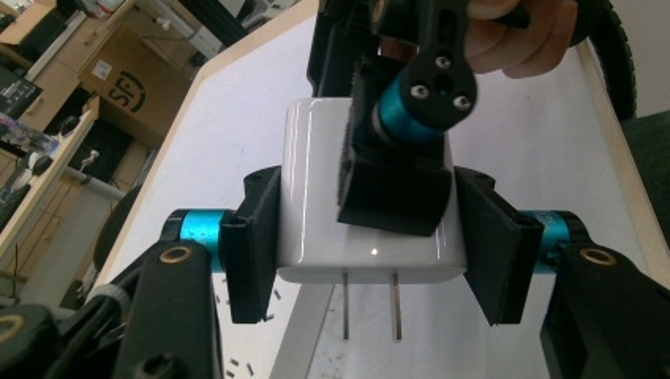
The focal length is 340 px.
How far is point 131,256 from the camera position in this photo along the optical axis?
40.7 centimetres

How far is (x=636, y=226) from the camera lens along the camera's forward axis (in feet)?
0.488

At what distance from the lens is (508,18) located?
11.8cm

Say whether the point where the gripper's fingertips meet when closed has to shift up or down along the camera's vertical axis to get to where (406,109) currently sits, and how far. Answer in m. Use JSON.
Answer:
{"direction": "up", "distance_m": 0.025}

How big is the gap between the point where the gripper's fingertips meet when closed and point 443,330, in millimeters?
96

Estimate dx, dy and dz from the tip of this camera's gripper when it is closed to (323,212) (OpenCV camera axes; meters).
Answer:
(-0.013, -0.001, -0.023)

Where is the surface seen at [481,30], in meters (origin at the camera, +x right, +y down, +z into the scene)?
(0.055, -0.060, 0.129)

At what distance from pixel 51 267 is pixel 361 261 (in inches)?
76.78

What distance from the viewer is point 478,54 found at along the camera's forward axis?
0.143 m

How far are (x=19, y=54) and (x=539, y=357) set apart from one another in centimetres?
274.2

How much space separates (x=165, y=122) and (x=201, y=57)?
0.660 meters

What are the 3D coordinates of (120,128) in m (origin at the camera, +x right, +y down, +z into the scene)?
(-1.487, -0.423, 2.362)

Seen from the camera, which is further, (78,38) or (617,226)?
(78,38)

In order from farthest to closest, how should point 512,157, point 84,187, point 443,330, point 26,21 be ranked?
point 26,21 → point 84,187 → point 512,157 → point 443,330

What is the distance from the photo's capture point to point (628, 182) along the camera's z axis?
0.159 meters

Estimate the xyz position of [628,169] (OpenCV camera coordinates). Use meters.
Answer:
(0.139, -0.009, 0.162)

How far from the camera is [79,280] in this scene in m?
1.961

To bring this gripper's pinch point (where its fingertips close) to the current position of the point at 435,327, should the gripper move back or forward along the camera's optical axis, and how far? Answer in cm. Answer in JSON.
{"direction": "forward", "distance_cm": 6.0}

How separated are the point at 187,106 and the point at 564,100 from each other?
0.540 meters

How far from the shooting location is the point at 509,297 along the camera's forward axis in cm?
7.6

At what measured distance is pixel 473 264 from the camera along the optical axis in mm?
87

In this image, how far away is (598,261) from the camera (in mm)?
66

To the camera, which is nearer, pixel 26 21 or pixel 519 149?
pixel 519 149

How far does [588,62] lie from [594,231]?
107mm

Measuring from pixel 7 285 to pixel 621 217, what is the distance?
86.29 inches

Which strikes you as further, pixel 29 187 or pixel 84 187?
pixel 84 187

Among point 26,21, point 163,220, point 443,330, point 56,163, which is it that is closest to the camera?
point 443,330
